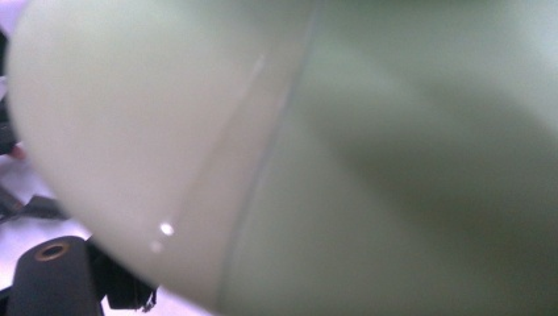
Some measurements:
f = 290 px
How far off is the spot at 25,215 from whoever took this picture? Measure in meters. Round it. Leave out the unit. 0.24
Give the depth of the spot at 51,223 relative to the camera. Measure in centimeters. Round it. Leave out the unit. 25
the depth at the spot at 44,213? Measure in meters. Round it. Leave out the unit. 0.25
